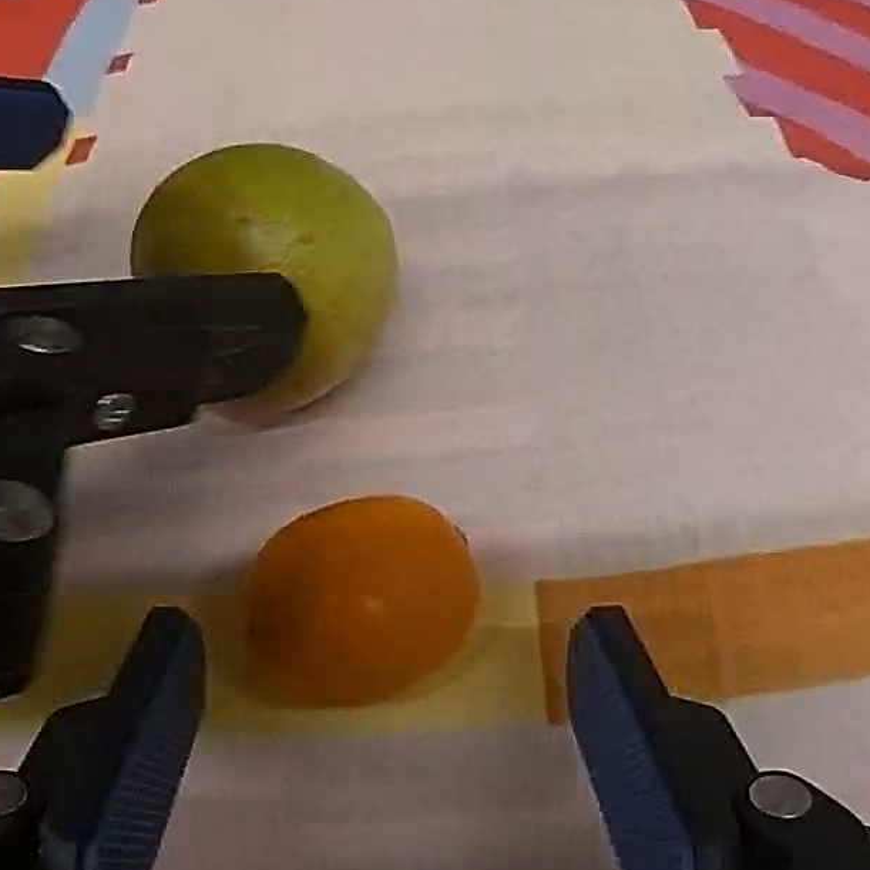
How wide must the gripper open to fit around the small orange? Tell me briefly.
The small orange is roughly 3.3 centimetres across.
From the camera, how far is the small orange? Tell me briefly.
The camera sees the small orange at a depth of 11.8 centimetres.
